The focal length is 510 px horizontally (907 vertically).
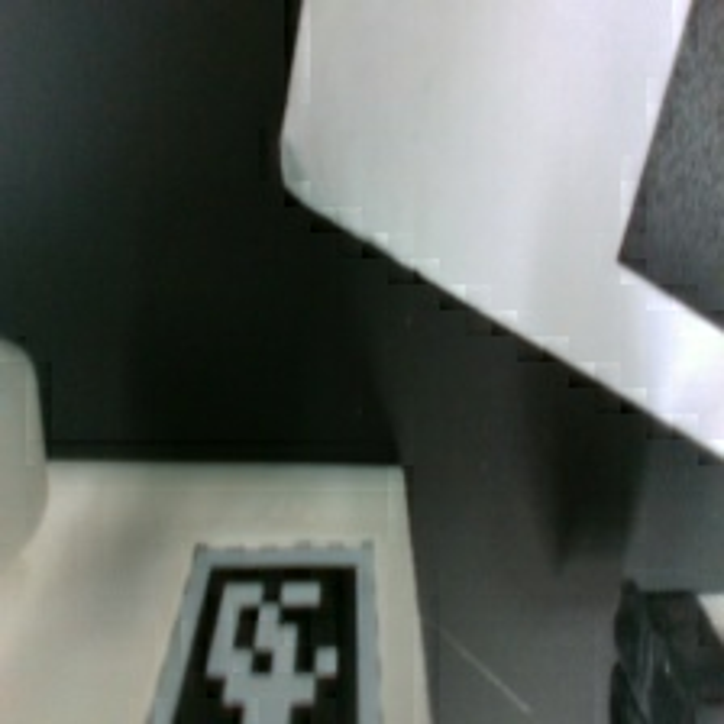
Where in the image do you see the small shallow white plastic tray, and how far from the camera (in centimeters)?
(98, 599), 7.4 centimeters

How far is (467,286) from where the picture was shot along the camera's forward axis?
0.08 meters

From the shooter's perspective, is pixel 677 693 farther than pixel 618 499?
No

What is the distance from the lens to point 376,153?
7.9 cm

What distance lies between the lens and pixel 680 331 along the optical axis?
0.09 m

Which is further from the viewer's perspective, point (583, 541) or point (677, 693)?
point (583, 541)

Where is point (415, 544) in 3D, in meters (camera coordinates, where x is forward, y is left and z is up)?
(0.094, -0.009, -0.020)

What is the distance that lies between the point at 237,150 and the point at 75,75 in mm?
24

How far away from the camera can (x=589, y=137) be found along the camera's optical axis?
0.08 meters

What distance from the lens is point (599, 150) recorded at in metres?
0.08

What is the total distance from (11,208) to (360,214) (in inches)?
2.14

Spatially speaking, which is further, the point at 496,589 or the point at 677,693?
the point at 496,589

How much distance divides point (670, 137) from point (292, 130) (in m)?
0.06

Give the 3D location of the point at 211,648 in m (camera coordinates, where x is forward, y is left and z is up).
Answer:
(0.067, 0.020, -0.021)

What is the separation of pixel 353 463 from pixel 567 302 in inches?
1.55

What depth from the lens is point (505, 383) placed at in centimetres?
8.8

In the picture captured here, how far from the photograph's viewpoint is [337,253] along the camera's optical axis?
8.3cm

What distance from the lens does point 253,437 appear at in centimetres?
8.8
